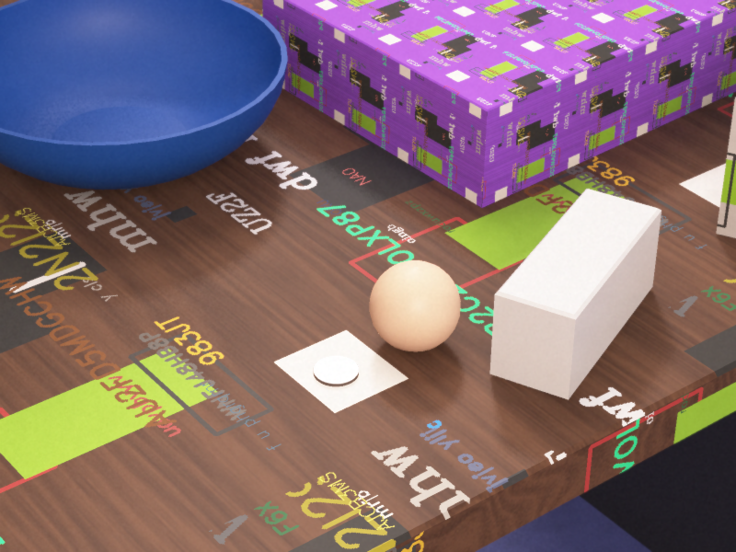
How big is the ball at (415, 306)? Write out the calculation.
True size ≈ 3.9 cm
Opposite edges: (415, 260), (415, 350)
Apparent size = 350 − 260 = 90 px
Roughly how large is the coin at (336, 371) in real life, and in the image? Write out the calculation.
True size ≈ 1.9 cm
Opposite edges: (313, 371), (358, 371)
Apparent size = 358 − 313 = 45 px
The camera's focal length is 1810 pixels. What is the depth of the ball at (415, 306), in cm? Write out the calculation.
Distance from the camera = focal length × true size / apparent size = 1810 × 3.9 / 90 = 78.4 cm
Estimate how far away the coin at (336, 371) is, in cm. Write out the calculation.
Distance from the camera = focal length × true size / apparent size = 1810 × 1.9 / 45 = 76.4 cm
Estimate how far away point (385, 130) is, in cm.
93.3
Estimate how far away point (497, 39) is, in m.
0.92
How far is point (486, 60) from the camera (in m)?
0.91
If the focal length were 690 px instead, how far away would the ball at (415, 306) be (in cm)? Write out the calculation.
Distance from the camera = focal length × true size / apparent size = 690 × 3.9 / 90 = 29.9 cm
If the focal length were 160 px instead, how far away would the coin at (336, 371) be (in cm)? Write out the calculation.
Distance from the camera = focal length × true size / apparent size = 160 × 1.9 / 45 = 6.8 cm
